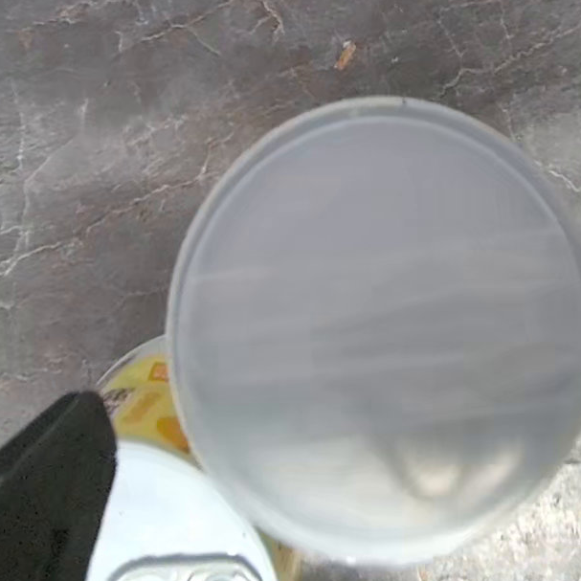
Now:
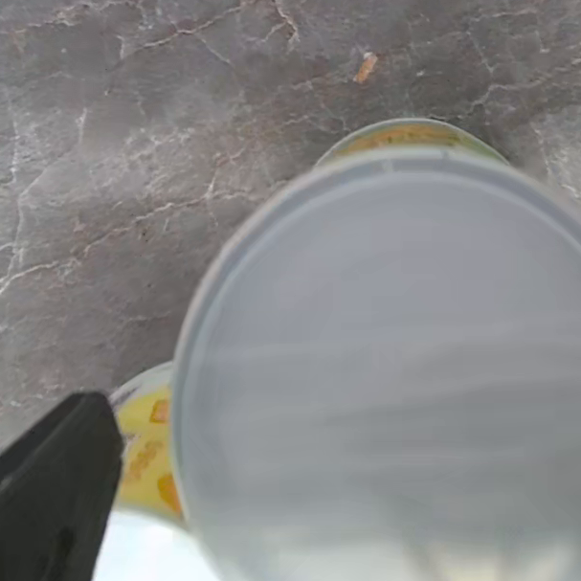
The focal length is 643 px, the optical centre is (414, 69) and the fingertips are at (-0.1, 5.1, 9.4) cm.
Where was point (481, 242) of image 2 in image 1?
[435, 176]
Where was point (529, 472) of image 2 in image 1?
[482, 378]
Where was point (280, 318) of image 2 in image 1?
[262, 249]
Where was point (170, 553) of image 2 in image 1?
[171, 480]
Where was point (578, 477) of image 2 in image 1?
[524, 381]
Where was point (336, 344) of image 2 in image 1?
[311, 268]
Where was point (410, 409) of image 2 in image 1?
[376, 323]
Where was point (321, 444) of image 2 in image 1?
[299, 356]
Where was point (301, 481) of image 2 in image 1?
[284, 390]
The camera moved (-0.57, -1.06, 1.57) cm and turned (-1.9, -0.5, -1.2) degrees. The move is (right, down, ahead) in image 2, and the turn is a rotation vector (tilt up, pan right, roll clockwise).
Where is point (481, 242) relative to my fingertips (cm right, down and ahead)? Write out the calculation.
Same point in image 1: (435, 176)
Lens distortion: small
With the camera's turn undone = (435, 176) rotated by (1.9, 0.5, 1.2) degrees = (438, 155)
Disparity in y = 155 - 242 = -87 px
Pixels from centre = 155 - 69 = 86 px
Depth = (focal length × move down - pixels from centre × move ahead) / disparity = (643 × (-1.06) - 86 × 1.57) / (-87) = (-681.58 - 135.02) / (-87) = -816.6 / (-87) = 9.4 cm
Right of the camera = (x - centre x) × depth / focal length = (481 - 414) × 9.4 / 643 = 1.0 cm
Down from the camera = (y - centre y) × depth / focal length = (242 - 69) × 9.4 / 643 = 2.5 cm
Offset = (right, down, depth) - fingertips = (1.0, 2.5, 9.4) - (-0.1, 5.1, 9.4) = (1.1, -2.6, 0.0) cm
Between the fingers? no
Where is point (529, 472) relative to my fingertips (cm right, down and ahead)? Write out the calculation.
Same point in image 1: (482, 378)
Lens distortion: small
With the camera's turn undone = (482, 378) rotated by (1.9, 0.5, 1.2) degrees = (480, 354)
Disparity in y = 354 - 472 = -118 px
Pixels from centre = 354 - 69 = 285 px
Depth = (focal length × move down - pixels from centre × move ahead) / disparity = (643 × (-1.06) - 285 × 1.57) / (-118) = (-681.58 - 447.45) / (-118) = -1129.03 / (-118) = 9.6 cm
Right of the camera ≈ 1.7 cm
Down from the camera ≈ 5.6 cm
Offset = (right, down, depth) - fingertips = (1.7, 5.6, 9.6) - (-0.1, 5.1, 9.4) = (1.8, 0.5, 0.2) cm
Between the fingers? yes
